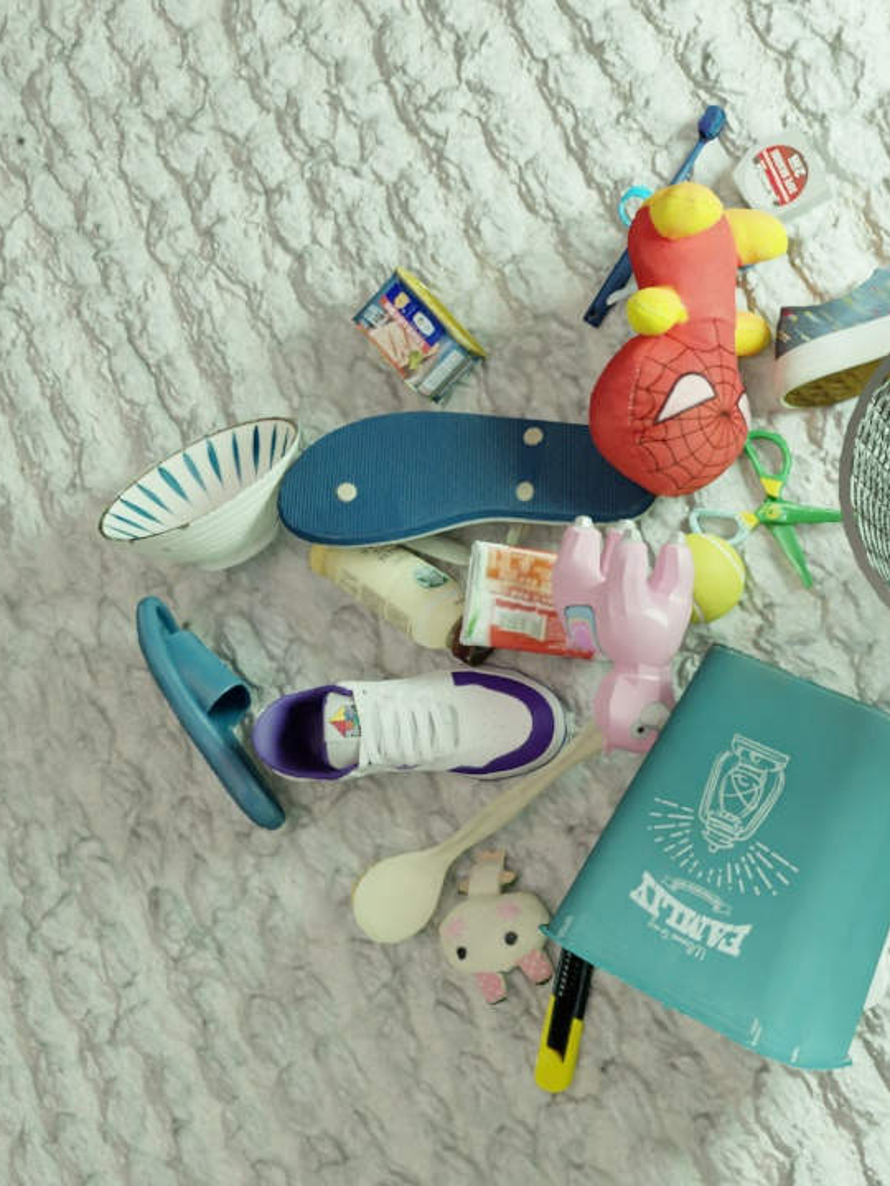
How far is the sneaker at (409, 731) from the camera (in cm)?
113.7
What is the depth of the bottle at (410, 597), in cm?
117.6
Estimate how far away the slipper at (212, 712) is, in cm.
121.0
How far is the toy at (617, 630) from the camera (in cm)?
105.2
